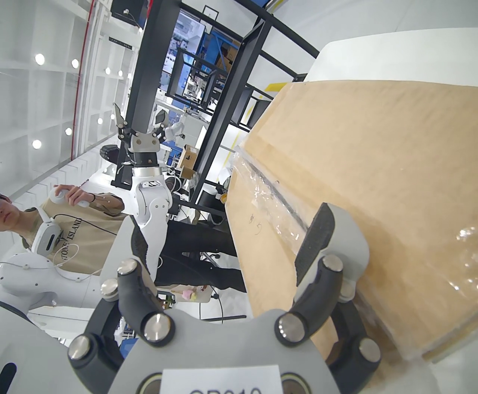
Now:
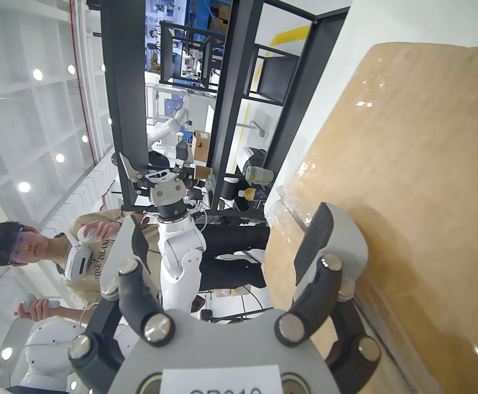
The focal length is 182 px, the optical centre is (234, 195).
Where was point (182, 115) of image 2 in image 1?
[178, 127]
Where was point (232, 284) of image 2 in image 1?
[193, 281]
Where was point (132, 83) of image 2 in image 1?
[150, 88]
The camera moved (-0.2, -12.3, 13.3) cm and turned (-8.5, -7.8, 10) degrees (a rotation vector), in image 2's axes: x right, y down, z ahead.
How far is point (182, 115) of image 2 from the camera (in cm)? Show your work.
Match in image 1: (178, 127)
Lens distortion: small
With the camera's turn undone = (178, 127) rotated by (8.5, 7.8, -10) degrees = (188, 107)
Shift in y = 107 − 115 = -8 px, too small to triangulate
Estimated depth ≈ 141.6 cm
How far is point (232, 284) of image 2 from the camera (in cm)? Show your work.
Match in image 1: (193, 281)
Lens distortion: small
With the camera's turn undone = (193, 281) rotated by (8.5, 7.8, -10) degrees = (232, 252)
Shift in y = 252 − 284 = -32 px
Pixels from centre = 252 − 195 = 57 px
Depth = (focal length × move down − pixels from centre × move ahead) / shift = (182 × (-12.3) − 57 × 13.3) / (-32) = (-2238.6 − 758.1) / (-32) = -2996.7 / (-32) = 93.6 cm
